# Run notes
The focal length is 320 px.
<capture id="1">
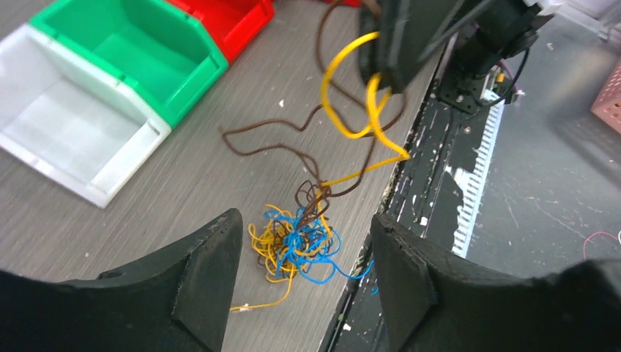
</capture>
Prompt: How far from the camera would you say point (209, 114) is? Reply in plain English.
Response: About 0.438 meters from the camera.

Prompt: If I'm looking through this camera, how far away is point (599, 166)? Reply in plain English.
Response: The camera is 0.540 meters from point (599, 166).

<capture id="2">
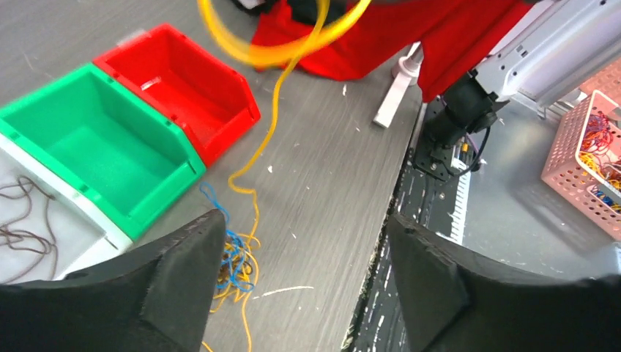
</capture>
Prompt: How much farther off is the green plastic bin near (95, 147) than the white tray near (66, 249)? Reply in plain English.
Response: Depth difference is 0.060 meters.

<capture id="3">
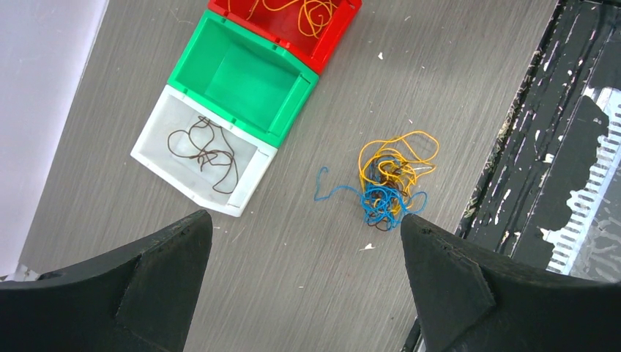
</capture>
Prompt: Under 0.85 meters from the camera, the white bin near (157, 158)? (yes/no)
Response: yes

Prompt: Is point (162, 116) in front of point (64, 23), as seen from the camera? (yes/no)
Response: yes

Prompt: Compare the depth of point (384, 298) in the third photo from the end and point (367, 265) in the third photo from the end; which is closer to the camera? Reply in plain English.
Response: Point (384, 298) in the third photo from the end is nearer.

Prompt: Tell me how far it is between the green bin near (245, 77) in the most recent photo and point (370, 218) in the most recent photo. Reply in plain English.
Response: ~0.297 meters

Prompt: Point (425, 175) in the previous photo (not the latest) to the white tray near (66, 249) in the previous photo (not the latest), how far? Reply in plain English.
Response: About 0.527 meters apart.

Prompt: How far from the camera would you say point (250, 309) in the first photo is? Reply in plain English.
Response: Around 0.370 meters.

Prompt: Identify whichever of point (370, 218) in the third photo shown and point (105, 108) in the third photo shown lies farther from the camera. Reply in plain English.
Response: It would be point (105, 108) in the third photo shown.

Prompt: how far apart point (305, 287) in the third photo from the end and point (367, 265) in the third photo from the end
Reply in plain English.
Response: It's about 0.086 meters.

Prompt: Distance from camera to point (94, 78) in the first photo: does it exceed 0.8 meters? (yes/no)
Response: no

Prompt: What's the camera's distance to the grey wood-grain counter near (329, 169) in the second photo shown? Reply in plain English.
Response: Estimated at 0.508 meters.

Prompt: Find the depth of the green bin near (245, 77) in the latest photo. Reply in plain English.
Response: Depth: 0.509 meters.

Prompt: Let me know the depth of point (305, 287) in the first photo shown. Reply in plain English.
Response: Estimated at 0.389 meters.

